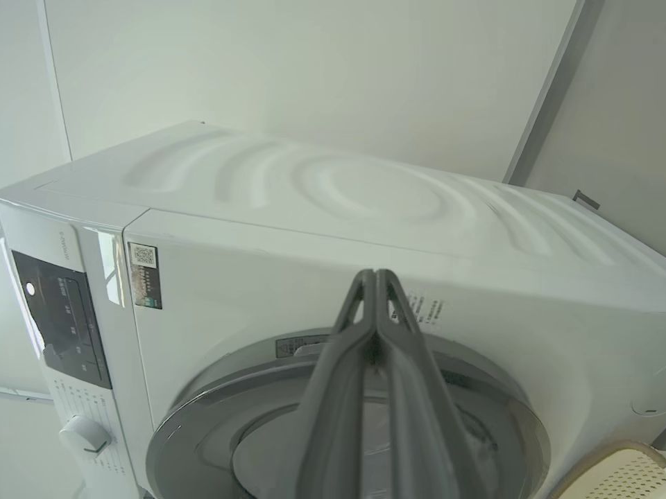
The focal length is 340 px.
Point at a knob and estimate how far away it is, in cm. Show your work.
Pixel: (82, 436)
Edge pixels: (68, 421), (99, 452)
Apparent span = √((99 - 68)² + (452 - 421)²) = 44 px
True span ≈ 5.2 cm
Depth = focal length × true span / apparent span = 340 × 5.2 / 44 = 40.2 cm
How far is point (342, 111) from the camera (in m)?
0.771
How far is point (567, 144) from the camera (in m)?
0.873
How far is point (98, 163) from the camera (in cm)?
40.5
